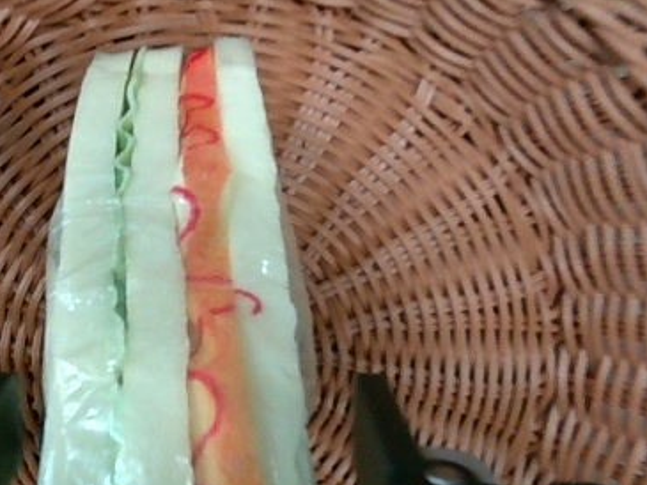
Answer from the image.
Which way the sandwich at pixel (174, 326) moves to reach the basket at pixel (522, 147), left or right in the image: right.
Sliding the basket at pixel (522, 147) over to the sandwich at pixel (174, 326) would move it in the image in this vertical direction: down.
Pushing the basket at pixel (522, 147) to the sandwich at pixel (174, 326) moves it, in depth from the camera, closer
